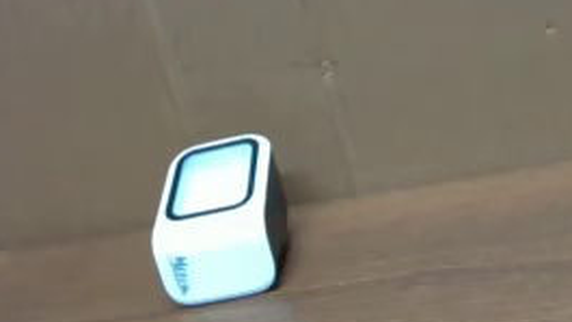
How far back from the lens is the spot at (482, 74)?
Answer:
59.5cm
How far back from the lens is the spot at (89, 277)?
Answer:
66.7cm
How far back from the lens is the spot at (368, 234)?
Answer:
58.0cm
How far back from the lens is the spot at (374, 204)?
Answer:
63.1cm
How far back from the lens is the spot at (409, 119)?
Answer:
62.9cm
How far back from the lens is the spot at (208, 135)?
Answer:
69.4cm
